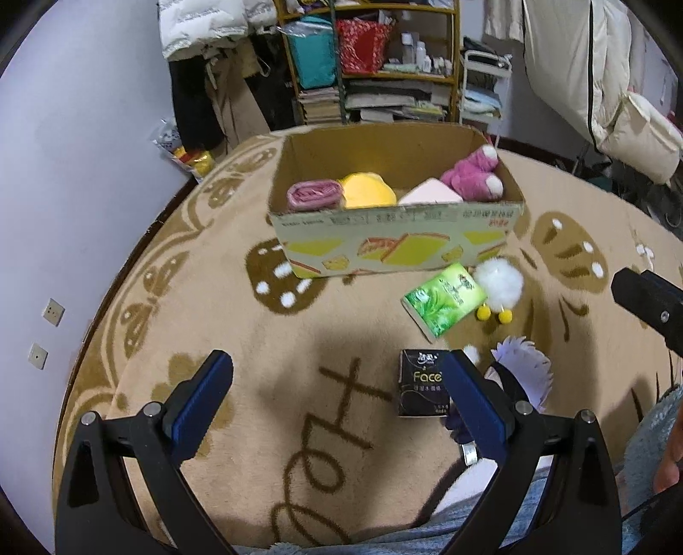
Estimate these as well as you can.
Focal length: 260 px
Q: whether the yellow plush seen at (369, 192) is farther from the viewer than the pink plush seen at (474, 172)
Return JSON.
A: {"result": true}
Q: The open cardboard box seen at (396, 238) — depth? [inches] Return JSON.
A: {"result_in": 9.6}
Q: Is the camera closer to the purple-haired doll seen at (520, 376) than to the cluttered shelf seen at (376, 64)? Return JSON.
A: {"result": true}
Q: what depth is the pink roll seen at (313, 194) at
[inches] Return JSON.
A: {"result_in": 7.9}
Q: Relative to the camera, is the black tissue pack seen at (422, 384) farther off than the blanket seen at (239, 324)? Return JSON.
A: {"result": false}
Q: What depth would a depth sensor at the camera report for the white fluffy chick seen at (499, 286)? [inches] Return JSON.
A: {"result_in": 9.2}
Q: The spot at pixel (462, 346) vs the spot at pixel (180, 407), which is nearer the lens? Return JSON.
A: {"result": "spot at pixel (180, 407)"}
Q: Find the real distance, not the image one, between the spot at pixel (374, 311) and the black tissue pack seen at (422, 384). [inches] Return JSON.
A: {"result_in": 3.7}
